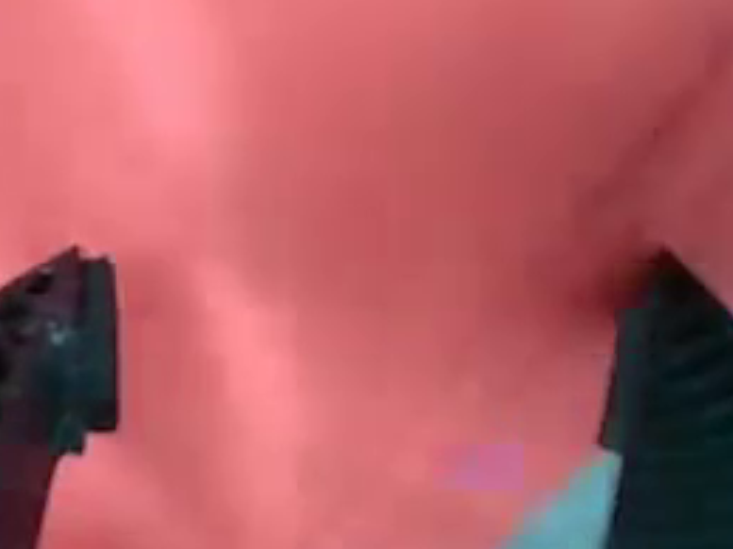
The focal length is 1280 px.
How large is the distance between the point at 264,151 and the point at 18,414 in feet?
0.164

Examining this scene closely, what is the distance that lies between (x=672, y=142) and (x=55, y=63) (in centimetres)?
6.8

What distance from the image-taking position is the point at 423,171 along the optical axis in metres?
0.149

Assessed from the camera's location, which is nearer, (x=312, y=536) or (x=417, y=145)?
(x=417, y=145)

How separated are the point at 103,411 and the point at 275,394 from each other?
42 mm

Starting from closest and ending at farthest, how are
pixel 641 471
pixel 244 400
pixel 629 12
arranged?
pixel 641 471 → pixel 629 12 → pixel 244 400

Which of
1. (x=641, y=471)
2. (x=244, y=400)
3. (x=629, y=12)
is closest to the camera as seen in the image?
(x=641, y=471)

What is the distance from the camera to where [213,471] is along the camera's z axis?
173 mm

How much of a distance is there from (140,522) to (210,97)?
0.065m

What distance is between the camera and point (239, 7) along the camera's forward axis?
139 mm

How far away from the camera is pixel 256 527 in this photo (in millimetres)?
179

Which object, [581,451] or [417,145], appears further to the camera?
[581,451]

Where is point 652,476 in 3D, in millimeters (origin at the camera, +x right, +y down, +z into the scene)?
(22, 15, 107)

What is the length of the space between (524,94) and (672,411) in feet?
0.142

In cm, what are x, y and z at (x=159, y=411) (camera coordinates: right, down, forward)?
(-2.7, 1.8, 16.7)

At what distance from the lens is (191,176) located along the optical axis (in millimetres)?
150

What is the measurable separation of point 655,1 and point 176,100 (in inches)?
2.04

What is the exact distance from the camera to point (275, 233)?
0.505ft

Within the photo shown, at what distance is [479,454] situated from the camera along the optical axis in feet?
0.560

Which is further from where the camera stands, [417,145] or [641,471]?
[417,145]

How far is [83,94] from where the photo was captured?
0.473ft

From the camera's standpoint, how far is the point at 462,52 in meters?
0.141

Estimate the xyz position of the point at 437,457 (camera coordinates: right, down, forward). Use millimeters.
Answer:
(9, 23, 171)
